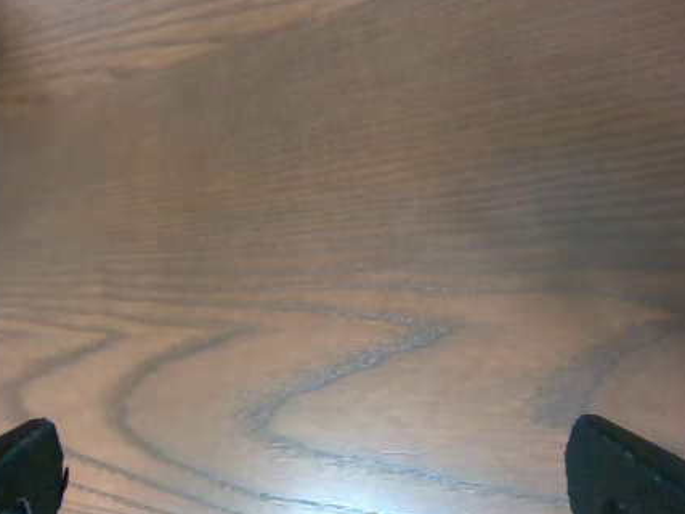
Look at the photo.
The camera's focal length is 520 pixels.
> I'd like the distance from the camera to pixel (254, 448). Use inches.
9.9
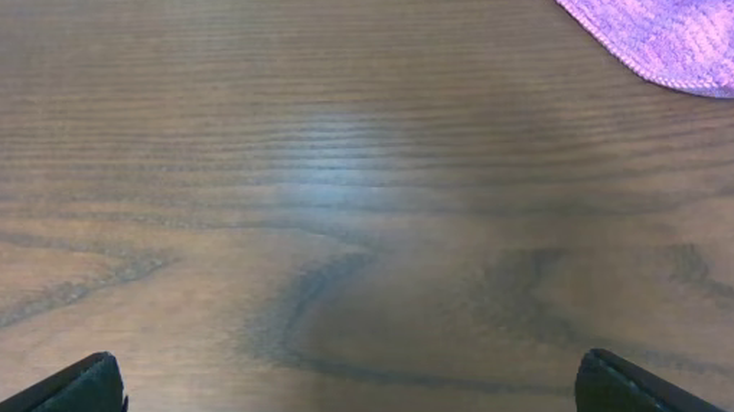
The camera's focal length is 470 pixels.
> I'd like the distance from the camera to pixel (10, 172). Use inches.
7.8
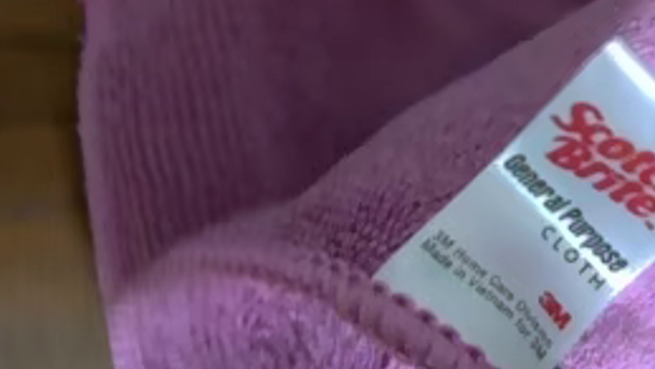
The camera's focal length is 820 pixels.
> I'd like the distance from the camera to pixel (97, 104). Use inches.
5.6
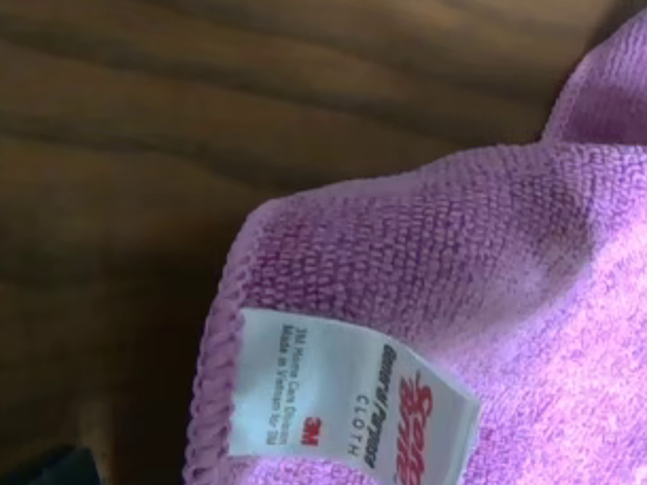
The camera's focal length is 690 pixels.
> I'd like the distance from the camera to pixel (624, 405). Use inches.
6.4
